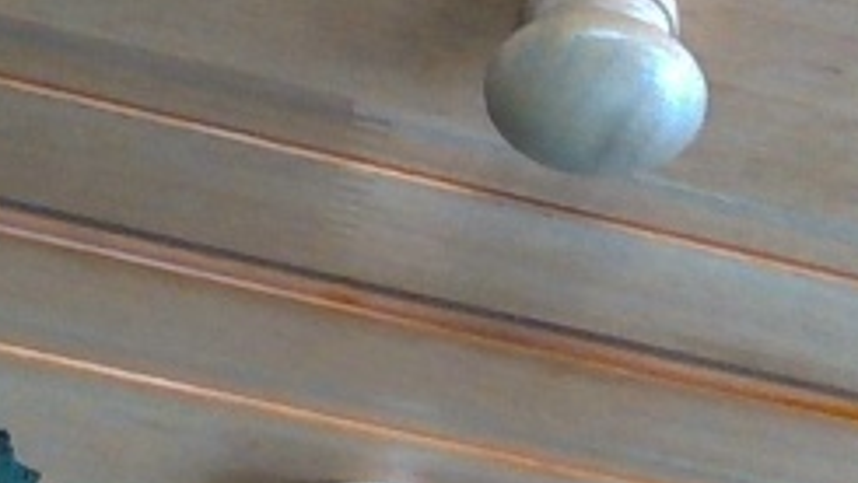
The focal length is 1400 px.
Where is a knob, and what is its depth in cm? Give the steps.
Location: (597, 78)
Edge pixels: (488, 68), (698, 68)
Size in pixels = 698 - 488 = 210 px
Actual size: about 2.4 cm
Depth = focal length * actual size / size in pixels = 1400 * 2.4 / 210 = 16.0 cm
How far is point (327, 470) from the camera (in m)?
0.28
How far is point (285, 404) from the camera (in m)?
0.26
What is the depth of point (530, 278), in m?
0.22
